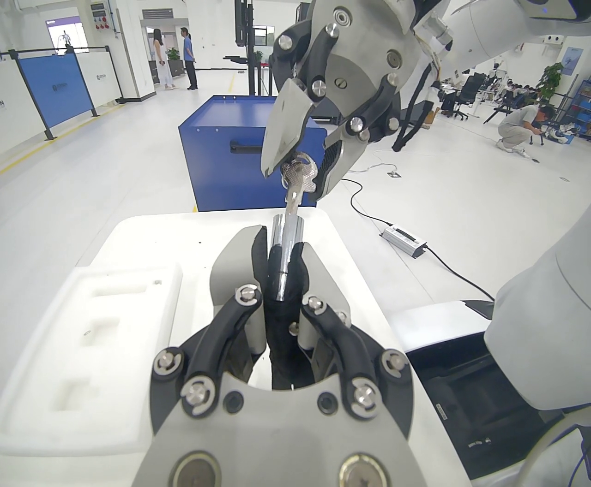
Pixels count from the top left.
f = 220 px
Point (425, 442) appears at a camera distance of 0.26 meters.
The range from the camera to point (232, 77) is 6.17 meters.
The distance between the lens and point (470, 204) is 2.04 meters.
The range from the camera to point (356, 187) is 2.17 meters.
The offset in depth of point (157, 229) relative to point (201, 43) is -4.92 meters.
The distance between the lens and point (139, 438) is 0.23 meters.
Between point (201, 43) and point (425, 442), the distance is 8.05 meters.
